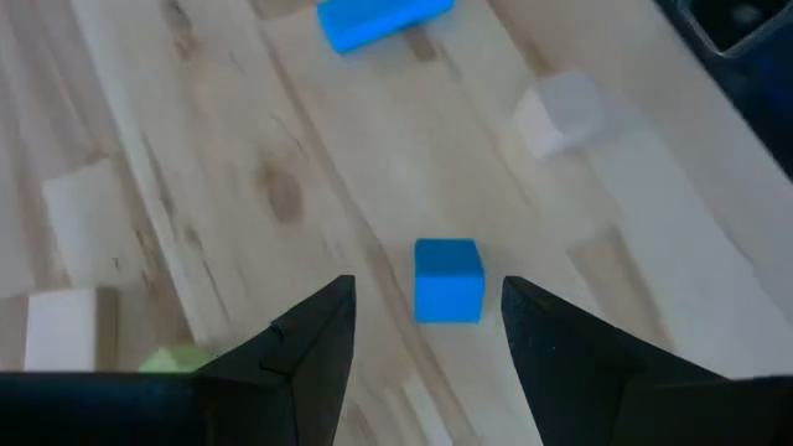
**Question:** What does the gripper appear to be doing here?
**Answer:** It seems to be lining up to pick up a small block.

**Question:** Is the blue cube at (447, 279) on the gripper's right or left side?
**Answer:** Right.

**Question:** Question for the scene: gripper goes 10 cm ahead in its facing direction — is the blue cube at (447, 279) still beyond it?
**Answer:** No.

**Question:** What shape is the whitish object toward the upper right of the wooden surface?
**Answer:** Roughly a cube

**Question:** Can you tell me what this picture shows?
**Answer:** A black two-fingered gripper is positioned over a wood-grain surface with a blue cube between its fingers and several other blue, white and green objects scattered around.

